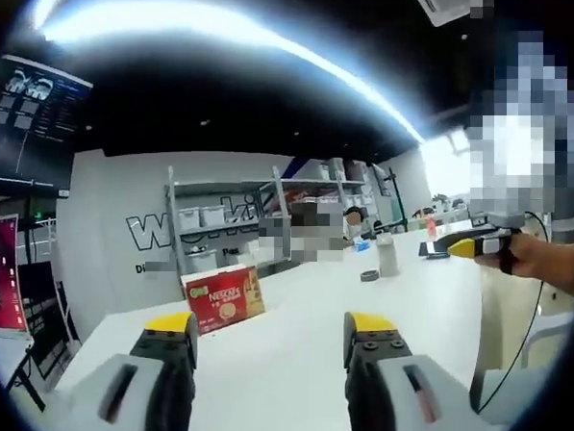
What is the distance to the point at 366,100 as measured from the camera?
2.856 metres

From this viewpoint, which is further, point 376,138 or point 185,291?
point 376,138

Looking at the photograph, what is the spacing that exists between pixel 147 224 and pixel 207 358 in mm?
2553

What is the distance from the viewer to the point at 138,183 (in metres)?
2.272

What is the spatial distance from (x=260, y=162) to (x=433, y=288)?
359.3cm

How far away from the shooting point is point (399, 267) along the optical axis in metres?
0.768

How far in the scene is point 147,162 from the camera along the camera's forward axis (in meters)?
2.409

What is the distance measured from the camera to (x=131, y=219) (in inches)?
83.63

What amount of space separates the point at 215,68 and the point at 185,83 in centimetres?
37.5

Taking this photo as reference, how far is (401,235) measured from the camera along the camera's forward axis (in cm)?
168.2

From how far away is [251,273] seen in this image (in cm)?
64.6

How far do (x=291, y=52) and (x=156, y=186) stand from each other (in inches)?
95.27

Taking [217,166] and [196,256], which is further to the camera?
[217,166]

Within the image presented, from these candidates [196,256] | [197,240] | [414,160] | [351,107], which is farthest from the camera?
[414,160]

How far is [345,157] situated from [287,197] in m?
2.238

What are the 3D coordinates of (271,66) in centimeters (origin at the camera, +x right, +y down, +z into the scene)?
(-15.2, -170.7, 187.3)

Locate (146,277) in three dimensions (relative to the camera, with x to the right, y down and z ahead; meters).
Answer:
(-1.829, 0.801, 2.104)

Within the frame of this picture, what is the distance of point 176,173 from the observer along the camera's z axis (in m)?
2.667

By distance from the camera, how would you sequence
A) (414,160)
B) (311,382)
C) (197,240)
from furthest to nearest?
(414,160) → (197,240) → (311,382)

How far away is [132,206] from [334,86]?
326.4 cm

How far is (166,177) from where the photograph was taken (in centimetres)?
256.5

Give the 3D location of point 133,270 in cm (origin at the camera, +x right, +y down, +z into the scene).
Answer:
(-198.6, 70.4, 200.5)

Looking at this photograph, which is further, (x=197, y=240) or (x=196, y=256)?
(x=197, y=240)
